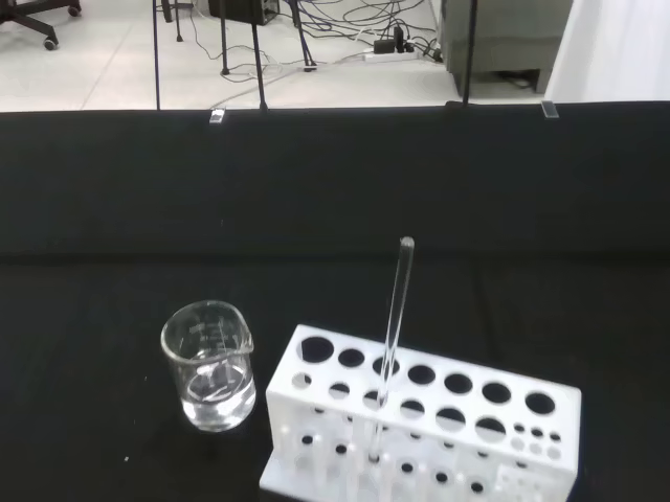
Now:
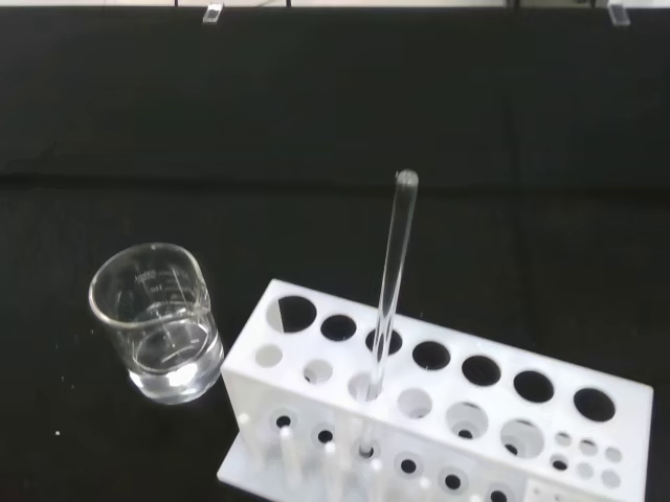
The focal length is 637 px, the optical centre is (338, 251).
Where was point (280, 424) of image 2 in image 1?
[305, 441]
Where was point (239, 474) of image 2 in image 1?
[277, 481]
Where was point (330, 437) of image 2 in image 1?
[345, 449]
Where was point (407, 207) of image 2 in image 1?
[407, 263]
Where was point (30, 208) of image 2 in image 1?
[82, 282]
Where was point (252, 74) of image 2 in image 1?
[256, 166]
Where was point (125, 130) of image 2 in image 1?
[154, 215]
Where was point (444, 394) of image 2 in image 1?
[433, 401]
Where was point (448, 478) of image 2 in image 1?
[438, 475]
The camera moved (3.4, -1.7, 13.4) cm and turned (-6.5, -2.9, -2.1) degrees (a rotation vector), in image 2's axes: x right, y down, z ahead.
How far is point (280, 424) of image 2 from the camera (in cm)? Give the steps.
Same point in image 1: (305, 441)
Lens distortion: small
With the camera's turn undone = (305, 441) rotated by (6.5, 2.9, 2.1) degrees = (332, 364)
Disparity in y = 364 - 424 = -60 px
Pixels from centre = 364 - 251 = 113 px
Depth = (focal length * move down - pixels from centre * move ahead) / disparity = (637 * (-1.7) - 113 * 13.4) / (-60) = (-1082.9 - 1514.2) / (-60) = -2597.1 / (-60) = 43.3 cm
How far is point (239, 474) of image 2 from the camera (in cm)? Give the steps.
Same point in image 1: (277, 481)
Lens distortion: small
With the camera's turn undone = (277, 481) rotated by (6.5, 2.9, 2.1) degrees = (304, 400)
Disparity in y = 400 - 474 = -74 px
Pixels from centre = 400 - 251 = 149 px
Depth = (focal length * move down - pixels from centre * move ahead) / disparity = (637 * (-1.7) - 149 * 13.4) / (-74) = (-1082.9 - 1996.6) / (-74) = -3079.5 / (-74) = 41.6 cm
